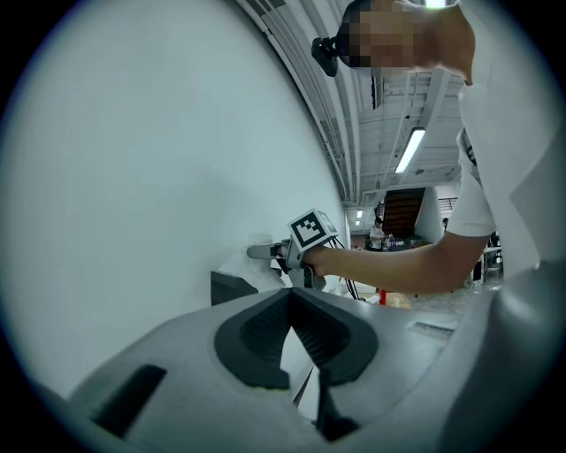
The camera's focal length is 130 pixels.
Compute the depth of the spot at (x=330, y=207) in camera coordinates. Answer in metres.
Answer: About 1.885m.
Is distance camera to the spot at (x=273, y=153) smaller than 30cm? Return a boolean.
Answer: False
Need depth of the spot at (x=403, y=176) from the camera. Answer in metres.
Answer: About 2.417m.
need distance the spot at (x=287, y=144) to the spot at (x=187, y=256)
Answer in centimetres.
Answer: About 77.9cm.
